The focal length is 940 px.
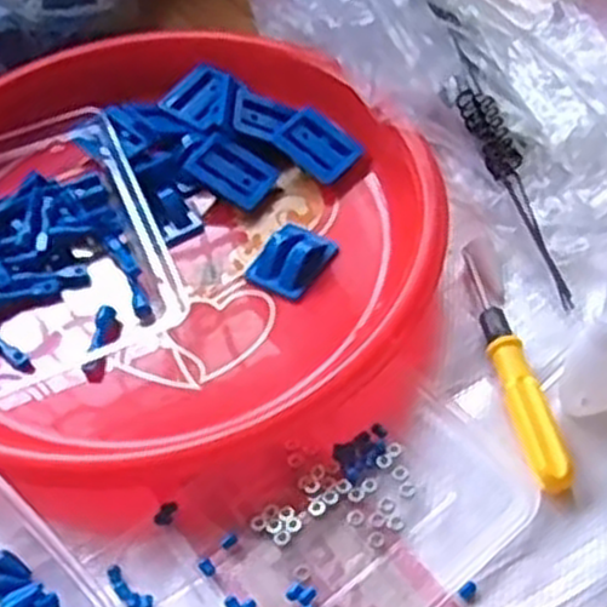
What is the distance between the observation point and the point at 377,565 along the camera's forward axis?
0.399m

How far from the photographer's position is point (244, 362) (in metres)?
0.477

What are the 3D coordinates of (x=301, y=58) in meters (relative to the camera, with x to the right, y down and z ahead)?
(0.001, -0.144, 0.571)

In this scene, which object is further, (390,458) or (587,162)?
(587,162)

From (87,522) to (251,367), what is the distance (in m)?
0.106

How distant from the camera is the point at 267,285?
499mm

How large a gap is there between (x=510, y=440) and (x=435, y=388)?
4.5 cm

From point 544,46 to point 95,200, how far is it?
27.1cm

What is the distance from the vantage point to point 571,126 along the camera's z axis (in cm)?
49.2

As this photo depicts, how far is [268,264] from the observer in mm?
501

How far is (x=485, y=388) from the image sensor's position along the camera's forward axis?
1.482ft

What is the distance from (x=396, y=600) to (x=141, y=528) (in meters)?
0.119

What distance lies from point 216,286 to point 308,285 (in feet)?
0.159

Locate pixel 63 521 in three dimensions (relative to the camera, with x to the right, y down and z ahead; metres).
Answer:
(-0.105, 0.097, 0.428)

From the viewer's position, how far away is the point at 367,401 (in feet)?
1.457

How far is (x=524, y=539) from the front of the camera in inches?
15.69

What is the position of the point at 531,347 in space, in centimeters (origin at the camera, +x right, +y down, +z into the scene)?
(11.5, 2.2, 46.2)

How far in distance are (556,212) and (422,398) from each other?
0.449 ft

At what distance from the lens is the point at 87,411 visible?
18.11 inches
